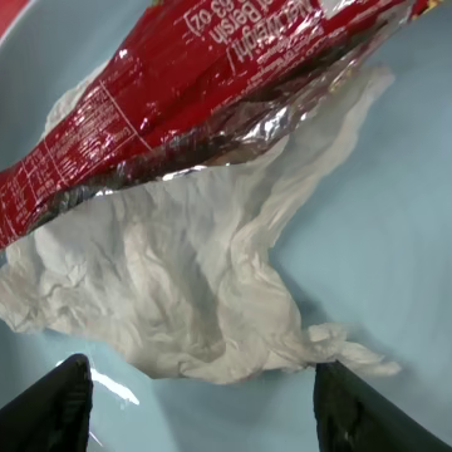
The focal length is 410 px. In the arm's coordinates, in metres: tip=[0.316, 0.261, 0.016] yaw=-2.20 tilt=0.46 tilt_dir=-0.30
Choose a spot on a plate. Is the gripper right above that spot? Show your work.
Plate: pixel (441, 249)
Spot straight below the gripper: (210, 354)
Error right in the image ≈ 0.059 m
Error up in the image ≈ 0.029 m
Image right, in the arm's axes = (cos(yaw), sin(yaw)) = (cos(-2.20), sin(-2.20)) = (-0.589, -0.808)
Image up, in the arm's axes = (-sin(yaw), cos(yaw)) = (0.808, -0.589)
Move = error right · image right + error up · image up = 0.059 · (-0.589, -0.808) + 0.029 · (0.808, -0.589) = (-0.011, -0.065) m
Target = tip + move = (0.316, 0.261) + (-0.011, -0.065) = (0.305, 0.196) m
Length of the move = √((-0.011)² + (-0.065)²) = 0.066 m
Lined up (within 0.02 m)? 0.066 ≥ 0.02, so no
